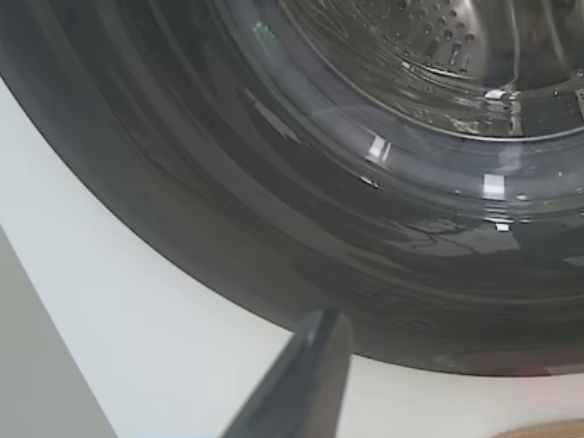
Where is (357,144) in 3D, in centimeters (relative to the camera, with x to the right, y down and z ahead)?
(3.6, -4.0, 36.9)

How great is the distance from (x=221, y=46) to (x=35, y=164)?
11.8 cm

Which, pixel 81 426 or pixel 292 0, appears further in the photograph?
pixel 81 426

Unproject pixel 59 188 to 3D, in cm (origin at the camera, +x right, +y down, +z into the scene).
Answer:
(-11.6, -1.6, 39.6)

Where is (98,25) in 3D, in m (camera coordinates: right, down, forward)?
(-0.080, -0.084, 0.324)

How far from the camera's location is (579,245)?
13.37 inches

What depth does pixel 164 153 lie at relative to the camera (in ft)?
1.131

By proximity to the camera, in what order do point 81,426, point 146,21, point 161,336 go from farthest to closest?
point 81,426 > point 161,336 > point 146,21

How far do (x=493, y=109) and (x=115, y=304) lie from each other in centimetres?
25.5

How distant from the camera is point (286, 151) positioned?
0.360m

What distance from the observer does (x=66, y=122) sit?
339 millimetres

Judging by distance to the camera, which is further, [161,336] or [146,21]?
[161,336]

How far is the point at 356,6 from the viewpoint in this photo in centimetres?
34.3

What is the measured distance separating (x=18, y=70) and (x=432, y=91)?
0.190 metres

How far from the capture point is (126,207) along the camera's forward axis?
36.0 centimetres

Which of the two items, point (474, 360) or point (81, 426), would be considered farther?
point (81, 426)

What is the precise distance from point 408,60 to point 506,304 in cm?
14.2

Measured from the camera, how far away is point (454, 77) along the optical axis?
0.354 m

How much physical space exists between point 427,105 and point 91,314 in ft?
0.803

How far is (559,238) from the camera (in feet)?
1.129

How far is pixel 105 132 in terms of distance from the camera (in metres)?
0.341

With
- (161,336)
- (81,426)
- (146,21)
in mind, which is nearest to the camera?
(146,21)

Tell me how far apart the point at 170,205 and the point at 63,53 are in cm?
8.1
